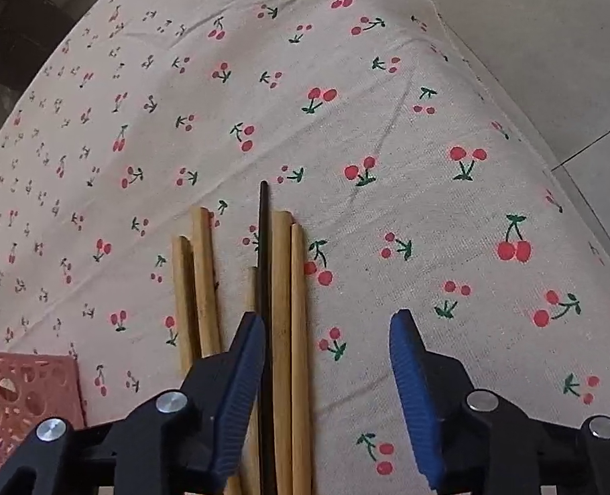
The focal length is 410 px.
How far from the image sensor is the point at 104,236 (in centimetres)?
22.5

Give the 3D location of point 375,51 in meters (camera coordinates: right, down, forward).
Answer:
(0.032, -0.091, 0.173)

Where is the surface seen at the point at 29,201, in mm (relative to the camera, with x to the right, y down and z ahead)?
(-223, -33, 277)

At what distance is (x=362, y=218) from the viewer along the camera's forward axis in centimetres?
16.0

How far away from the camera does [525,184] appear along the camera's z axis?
136mm

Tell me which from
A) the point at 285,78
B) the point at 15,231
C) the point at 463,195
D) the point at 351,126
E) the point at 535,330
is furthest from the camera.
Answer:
the point at 15,231

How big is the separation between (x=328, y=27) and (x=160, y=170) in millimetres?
117

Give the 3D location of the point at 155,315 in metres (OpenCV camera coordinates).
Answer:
(-0.076, 0.035, 0.199)

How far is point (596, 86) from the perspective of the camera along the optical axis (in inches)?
13.55

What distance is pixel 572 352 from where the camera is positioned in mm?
115

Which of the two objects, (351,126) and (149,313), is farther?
(149,313)

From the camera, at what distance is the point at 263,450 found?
15.3 centimetres

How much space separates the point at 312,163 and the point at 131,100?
14.0cm

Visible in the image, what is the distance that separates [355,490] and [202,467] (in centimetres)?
9.5

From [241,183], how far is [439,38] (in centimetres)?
13.5

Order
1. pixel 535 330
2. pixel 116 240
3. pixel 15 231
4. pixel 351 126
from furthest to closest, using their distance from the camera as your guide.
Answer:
pixel 15 231 → pixel 116 240 → pixel 351 126 → pixel 535 330

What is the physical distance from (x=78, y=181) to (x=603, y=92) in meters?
0.500

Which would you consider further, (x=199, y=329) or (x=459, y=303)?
(x=199, y=329)

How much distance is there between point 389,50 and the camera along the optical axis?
171 millimetres

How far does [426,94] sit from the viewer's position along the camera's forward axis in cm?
15.8

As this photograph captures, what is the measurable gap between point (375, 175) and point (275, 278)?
5.8cm

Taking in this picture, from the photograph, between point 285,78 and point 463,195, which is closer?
point 463,195

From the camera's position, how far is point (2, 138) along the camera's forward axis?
342 millimetres
